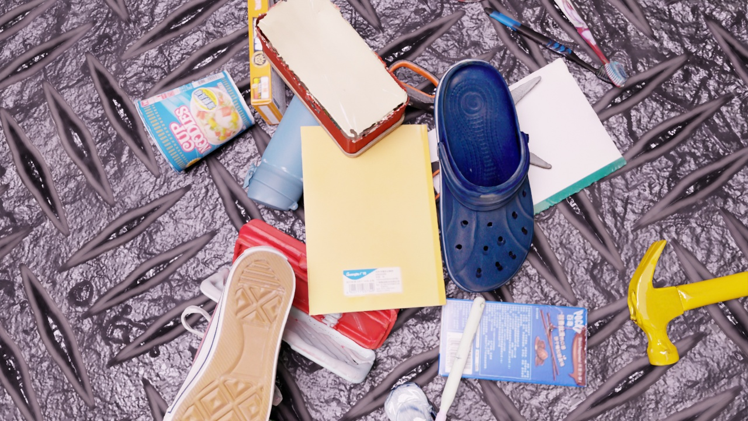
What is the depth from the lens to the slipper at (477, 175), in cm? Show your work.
Opposite edges: (476, 59), (491, 290)
True size parallel to the image plane ≈ 24.5 cm
Apparent size = √((491 − 476)² + (290 − 59)²) = 231 px
Focal length ≈ 540 px
Depth = focal length × true size ÷ apparent size = 540 × 24.5 ÷ 231 = 57.3 cm
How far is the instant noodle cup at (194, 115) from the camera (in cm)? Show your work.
Opposite edges: (152, 139), (238, 89)
True size parallel to the image plane ≈ 11.7 cm
Apparent size = √((238 − 152)² + (139 − 89)²) = 99 px
Depth = focal length × true size ÷ apparent size = 540 × 11.7 ÷ 99 = 63.8 cm
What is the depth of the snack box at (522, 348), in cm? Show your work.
Opposite edges: (440, 338), (586, 347)
True size parallel to the image plane ≈ 16.1 cm
Apparent size = √((586 − 440)² + (347 − 338)²) = 146 px
Depth = focal length × true size ÷ apparent size = 540 × 16.1 ÷ 146 = 59.5 cm
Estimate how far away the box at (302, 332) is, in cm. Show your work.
Opposite edges: (234, 243), (386, 337)
True size parallel to the image plane ≈ 19.2 cm
Apparent size = √((386 − 234)² + (337 − 243)²) = 179 px
Depth = focal length × true size ÷ apparent size = 540 × 19.2 ÷ 179 = 57.9 cm
